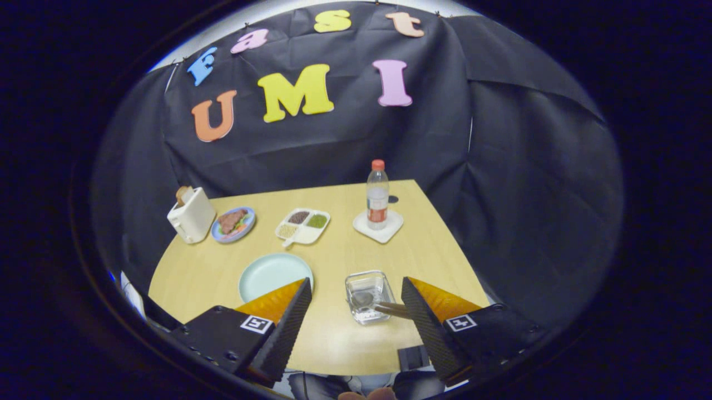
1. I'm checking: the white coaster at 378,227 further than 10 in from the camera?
Yep.
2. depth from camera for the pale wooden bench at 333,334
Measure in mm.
About 259 mm.
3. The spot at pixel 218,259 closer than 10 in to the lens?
Nope.
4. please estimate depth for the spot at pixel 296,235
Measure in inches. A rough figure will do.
About 20 in.
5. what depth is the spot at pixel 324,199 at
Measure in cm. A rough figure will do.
About 72 cm.
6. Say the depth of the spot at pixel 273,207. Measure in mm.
About 680 mm.
